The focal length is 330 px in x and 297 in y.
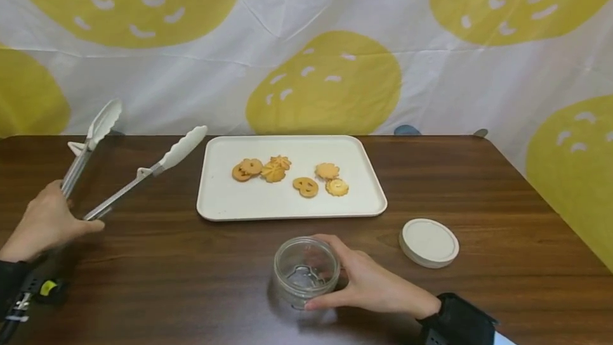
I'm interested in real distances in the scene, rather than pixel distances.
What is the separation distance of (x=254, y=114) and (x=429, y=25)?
347 mm

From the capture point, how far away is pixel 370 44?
547 mm

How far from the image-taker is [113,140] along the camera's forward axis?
2.034 ft

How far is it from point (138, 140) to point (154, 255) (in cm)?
30.4

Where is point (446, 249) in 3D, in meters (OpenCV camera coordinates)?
(0.196, 0.119, 0.486)

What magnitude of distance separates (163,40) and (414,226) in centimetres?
50.0

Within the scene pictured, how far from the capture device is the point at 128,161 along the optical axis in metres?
0.586

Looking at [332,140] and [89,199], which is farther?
[332,140]

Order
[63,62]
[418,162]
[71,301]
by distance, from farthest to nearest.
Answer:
[418,162], [63,62], [71,301]

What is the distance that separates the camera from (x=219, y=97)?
57.5 centimetres

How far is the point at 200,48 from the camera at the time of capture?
50.9 centimetres

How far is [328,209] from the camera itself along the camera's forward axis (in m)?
0.529

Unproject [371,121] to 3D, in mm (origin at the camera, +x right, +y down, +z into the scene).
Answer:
(135, -118, 687)

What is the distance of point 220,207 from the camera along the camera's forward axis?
1.671 ft

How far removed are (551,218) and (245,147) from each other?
543mm

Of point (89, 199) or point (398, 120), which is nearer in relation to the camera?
point (89, 199)

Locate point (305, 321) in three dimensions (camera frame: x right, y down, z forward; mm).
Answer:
(-2, 200, 410)

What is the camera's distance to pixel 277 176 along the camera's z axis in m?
0.568

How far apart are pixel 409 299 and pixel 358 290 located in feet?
0.169

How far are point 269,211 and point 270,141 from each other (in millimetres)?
184

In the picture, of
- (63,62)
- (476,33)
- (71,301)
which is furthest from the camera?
(476,33)

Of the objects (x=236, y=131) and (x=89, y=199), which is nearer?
(x=89, y=199)

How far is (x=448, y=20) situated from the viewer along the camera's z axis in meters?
0.540
